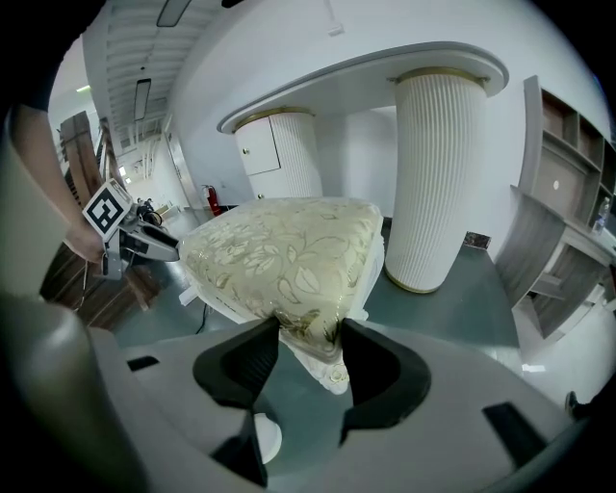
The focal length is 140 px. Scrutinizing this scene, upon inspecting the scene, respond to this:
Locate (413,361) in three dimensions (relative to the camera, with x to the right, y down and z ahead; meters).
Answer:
(0.046, 0.051, 0.045)

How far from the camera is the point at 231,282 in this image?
128 millimetres

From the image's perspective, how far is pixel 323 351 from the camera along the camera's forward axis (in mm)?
97

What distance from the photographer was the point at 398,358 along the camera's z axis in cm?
5.1

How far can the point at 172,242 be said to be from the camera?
0.238m

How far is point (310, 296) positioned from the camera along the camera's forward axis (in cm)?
11.2

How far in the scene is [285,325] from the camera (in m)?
0.106

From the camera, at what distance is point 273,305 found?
4.41 inches

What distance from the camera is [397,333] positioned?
0.071 meters

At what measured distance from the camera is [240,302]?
0.121 m
